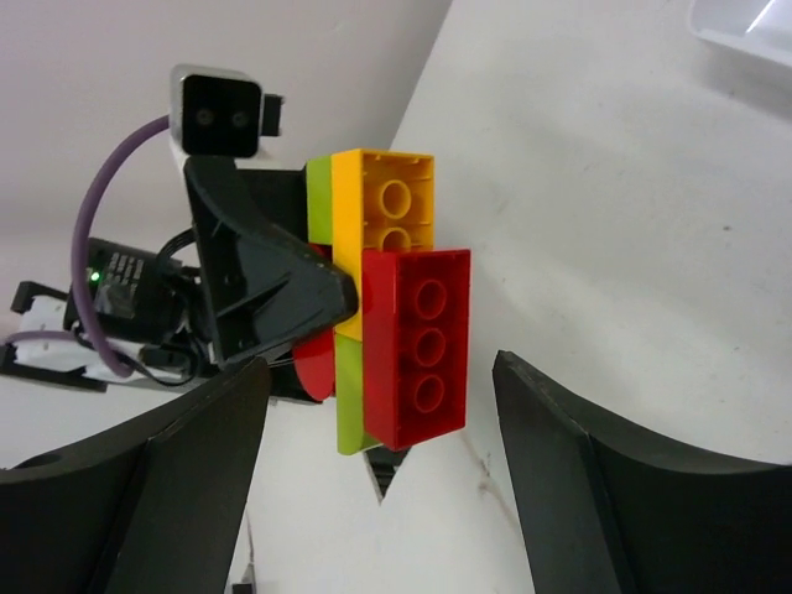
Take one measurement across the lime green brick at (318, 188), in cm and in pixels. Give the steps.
Real span ≈ 3.1 cm
Opposite edges: (318, 157), (320, 244)
Span in the image = √((320 − 318)² + (244 − 157)²) = 87 px
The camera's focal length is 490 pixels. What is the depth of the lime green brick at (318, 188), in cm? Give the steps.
Distance from the camera = focal length × real span ÷ span in the image = 490 × 3.1 ÷ 87 = 17.5 cm
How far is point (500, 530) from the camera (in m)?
0.324
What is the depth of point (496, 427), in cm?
35.1
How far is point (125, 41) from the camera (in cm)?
54.3
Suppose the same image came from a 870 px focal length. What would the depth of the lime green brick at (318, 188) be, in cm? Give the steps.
Distance from the camera = focal length × real span ÷ span in the image = 870 × 3.1 ÷ 87 = 31.0 cm
